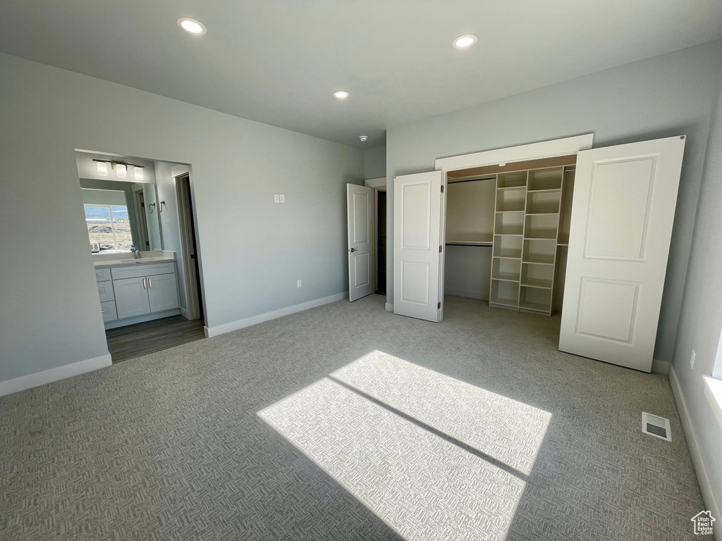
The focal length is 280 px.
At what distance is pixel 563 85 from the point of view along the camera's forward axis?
9.02 ft

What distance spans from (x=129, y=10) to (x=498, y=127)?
10.7 feet

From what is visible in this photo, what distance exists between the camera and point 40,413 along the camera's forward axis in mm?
2084

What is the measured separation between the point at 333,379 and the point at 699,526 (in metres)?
2.14

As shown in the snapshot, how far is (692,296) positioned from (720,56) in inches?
71.4

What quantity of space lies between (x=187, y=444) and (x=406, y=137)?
13.1 feet

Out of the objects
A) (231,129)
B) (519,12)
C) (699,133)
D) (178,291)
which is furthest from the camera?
(178,291)

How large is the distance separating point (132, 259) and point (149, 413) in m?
3.08

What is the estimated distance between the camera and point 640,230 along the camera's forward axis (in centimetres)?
241

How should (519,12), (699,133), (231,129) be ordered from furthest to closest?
1. (231,129)
2. (699,133)
3. (519,12)

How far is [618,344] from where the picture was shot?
2619mm

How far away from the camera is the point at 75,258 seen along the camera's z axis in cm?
257

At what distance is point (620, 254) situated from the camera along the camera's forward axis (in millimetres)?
2510

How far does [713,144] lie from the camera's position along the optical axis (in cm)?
205

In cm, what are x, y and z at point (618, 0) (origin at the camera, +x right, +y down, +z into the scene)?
(156, -164, 173)

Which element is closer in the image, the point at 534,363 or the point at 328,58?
the point at 328,58

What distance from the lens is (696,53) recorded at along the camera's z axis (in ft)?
7.25

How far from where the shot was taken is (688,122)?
2.27 m

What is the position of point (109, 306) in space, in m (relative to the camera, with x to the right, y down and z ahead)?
(-3.31, 0.47, 3.74)

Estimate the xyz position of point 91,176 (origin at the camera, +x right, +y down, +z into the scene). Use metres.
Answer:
(-3.54, -1.23, 3.73)

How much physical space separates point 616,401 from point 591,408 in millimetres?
261

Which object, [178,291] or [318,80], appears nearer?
[318,80]
